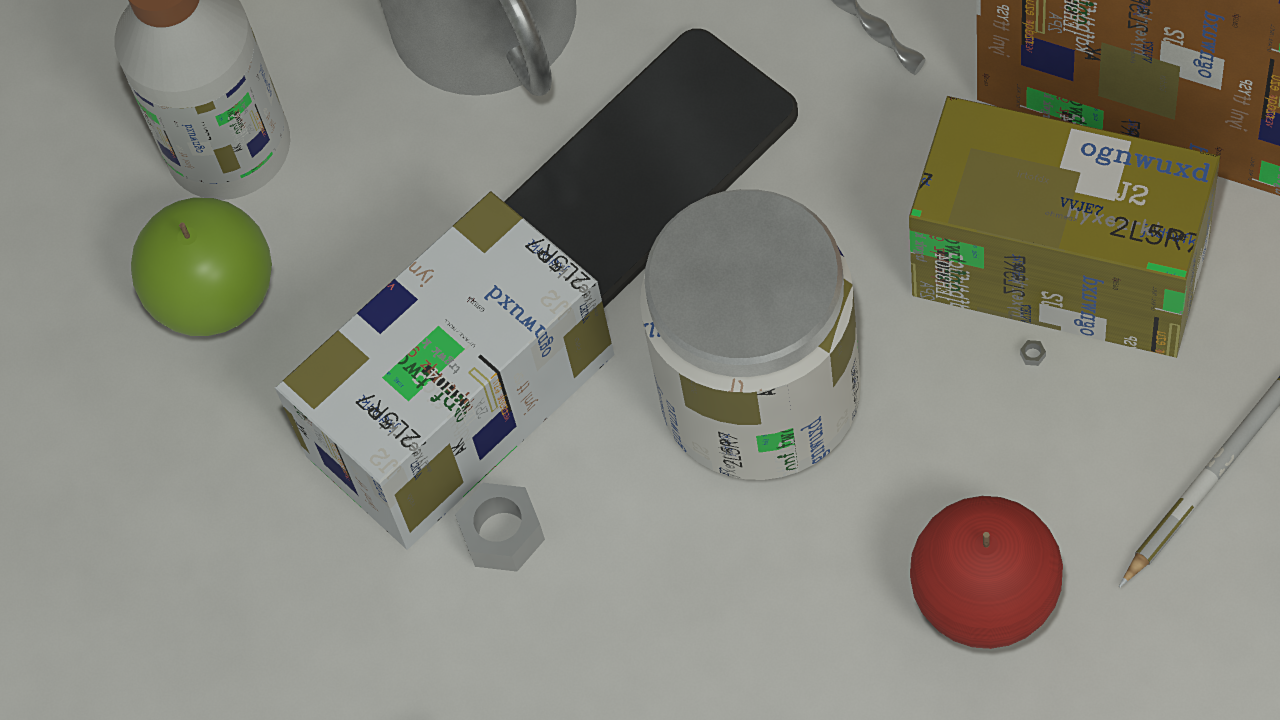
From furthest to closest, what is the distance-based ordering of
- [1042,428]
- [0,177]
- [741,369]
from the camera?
[0,177] > [1042,428] > [741,369]

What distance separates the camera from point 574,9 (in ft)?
4.858

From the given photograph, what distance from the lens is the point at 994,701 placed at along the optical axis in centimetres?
131.9

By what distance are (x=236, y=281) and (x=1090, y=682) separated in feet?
1.323

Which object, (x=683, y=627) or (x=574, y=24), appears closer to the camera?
(x=683, y=627)

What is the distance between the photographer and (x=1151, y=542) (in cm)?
133.5

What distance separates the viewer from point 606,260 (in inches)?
55.85

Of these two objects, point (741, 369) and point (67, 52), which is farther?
point (67, 52)

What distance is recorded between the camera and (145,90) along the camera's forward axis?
1382mm

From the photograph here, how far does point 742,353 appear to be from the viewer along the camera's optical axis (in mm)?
1275

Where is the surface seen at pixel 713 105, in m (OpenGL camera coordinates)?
(0.033, 0.115, -1.448)

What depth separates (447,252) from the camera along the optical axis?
1.356 metres

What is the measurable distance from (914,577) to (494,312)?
0.678ft

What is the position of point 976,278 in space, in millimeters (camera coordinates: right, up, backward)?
(144, 35, -1371)

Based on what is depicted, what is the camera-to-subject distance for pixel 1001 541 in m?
1.289

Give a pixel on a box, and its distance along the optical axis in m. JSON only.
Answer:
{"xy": [1062, 225], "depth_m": 1.331}

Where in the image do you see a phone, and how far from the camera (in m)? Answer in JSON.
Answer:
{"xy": [654, 156], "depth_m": 1.440}

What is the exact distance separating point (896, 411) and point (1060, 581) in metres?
0.120

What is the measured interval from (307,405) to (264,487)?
7.9 cm
